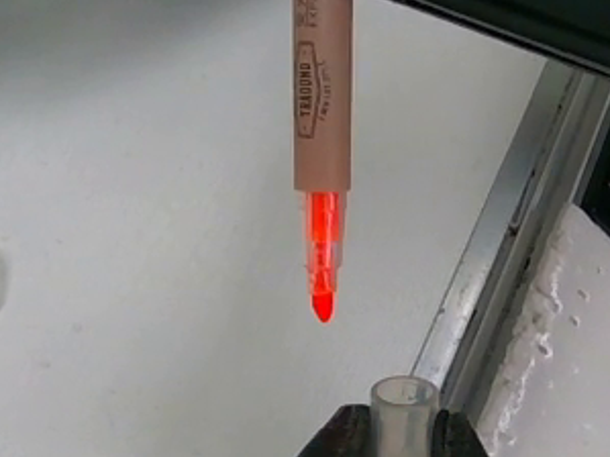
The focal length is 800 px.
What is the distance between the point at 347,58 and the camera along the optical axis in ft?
0.501

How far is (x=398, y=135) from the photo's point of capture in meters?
0.401

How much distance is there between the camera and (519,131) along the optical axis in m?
0.444

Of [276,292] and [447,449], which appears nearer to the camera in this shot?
[447,449]

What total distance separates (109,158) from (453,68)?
0.623 feet

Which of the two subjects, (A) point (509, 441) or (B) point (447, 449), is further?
(A) point (509, 441)

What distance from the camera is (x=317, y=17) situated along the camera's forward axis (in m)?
0.149

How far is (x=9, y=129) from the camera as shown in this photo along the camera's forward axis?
0.313 metres

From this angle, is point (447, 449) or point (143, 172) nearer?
point (447, 449)

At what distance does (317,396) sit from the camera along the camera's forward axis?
355 millimetres

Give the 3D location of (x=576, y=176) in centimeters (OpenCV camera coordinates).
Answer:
(15.8, -3.1, 45.6)

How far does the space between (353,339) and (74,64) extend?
16.1cm

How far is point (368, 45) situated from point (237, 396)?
0.180 metres

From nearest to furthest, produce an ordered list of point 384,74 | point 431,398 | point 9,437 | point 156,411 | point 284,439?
point 431,398
point 9,437
point 156,411
point 284,439
point 384,74

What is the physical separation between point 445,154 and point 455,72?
0.149 ft

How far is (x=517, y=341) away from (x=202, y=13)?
22.4 centimetres

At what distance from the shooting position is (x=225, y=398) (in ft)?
1.098

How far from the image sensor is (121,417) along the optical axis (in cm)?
31.3

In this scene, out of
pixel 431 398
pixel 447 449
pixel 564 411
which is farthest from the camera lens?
pixel 564 411

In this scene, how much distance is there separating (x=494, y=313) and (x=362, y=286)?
3.52 inches

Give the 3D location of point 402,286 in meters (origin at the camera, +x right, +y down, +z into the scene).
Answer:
(0.048, 0.028, 0.388)

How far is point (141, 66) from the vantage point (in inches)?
13.47

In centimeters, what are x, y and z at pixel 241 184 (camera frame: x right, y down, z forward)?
(-2.6, -1.8, 35.4)
